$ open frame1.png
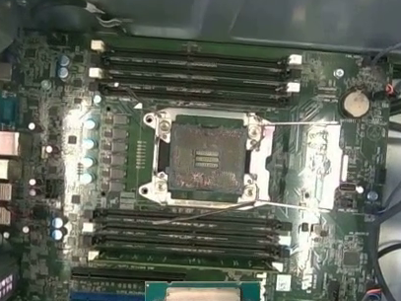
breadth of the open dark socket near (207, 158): 87 mm
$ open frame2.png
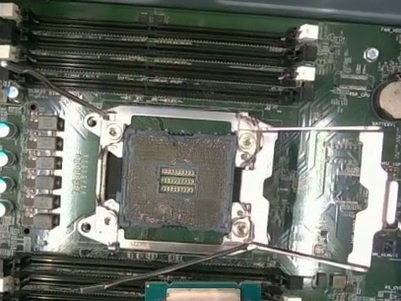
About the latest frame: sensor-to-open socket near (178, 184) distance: 207 mm
